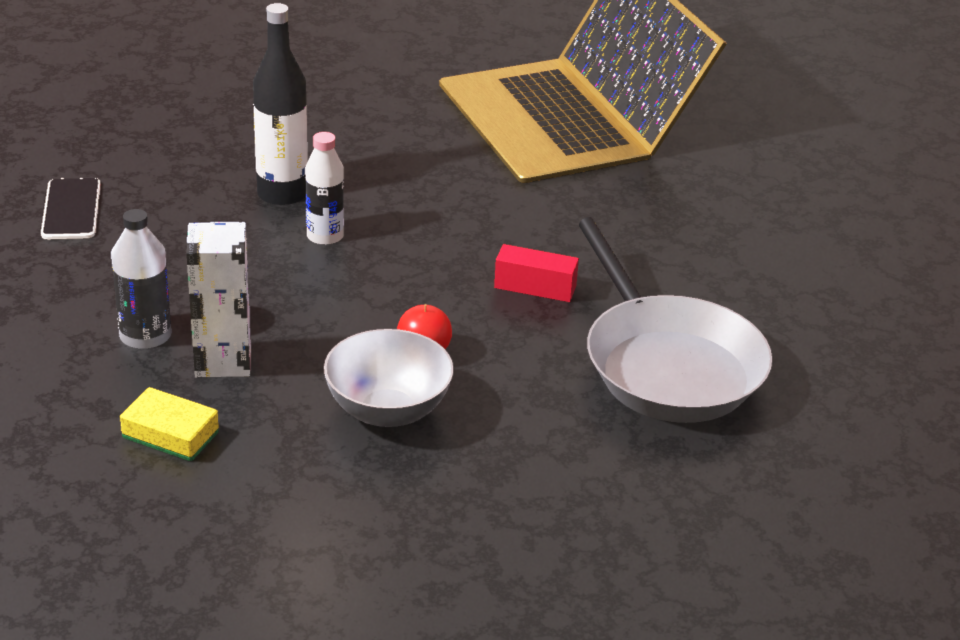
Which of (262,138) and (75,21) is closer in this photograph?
(262,138)

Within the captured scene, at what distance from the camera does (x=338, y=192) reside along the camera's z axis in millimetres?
2438

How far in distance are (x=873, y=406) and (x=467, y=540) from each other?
1.940 ft

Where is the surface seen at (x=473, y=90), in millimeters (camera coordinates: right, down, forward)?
(-11, -379, 2843)

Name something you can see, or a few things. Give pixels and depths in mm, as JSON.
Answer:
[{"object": "bottle", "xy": [141, 284], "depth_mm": 2202}, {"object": "block", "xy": [536, 273], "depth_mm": 2374}]

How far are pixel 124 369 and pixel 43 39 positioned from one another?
951mm

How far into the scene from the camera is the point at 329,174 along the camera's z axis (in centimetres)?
241.3

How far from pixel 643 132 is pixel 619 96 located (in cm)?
10.0

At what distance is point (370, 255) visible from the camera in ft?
8.07

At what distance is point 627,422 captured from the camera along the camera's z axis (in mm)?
2181

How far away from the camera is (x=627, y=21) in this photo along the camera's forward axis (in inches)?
111.33

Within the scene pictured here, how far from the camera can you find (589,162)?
8.767 ft

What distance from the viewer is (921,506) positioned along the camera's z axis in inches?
81.73

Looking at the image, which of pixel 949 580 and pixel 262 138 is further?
pixel 262 138

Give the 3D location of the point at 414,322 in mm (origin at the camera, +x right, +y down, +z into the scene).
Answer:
(-85, 3, 2232)

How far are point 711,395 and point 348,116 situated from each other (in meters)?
0.87

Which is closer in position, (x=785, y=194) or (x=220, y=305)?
(x=220, y=305)

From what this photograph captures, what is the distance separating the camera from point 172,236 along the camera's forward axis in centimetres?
247.7
